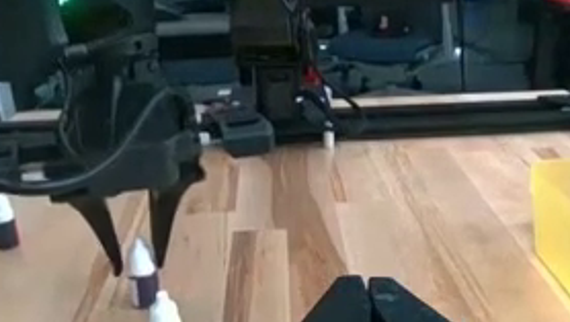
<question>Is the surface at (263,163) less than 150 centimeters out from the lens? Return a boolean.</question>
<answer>true</answer>
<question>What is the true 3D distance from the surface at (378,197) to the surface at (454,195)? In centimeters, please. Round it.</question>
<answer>6 centimeters</answer>
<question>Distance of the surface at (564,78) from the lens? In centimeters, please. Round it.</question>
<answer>256 centimeters</answer>
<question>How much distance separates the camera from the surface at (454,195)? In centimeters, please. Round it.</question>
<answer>57 centimeters</answer>
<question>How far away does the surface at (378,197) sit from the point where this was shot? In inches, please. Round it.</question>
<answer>22 inches</answer>
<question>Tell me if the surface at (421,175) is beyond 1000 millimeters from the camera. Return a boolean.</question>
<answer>false</answer>
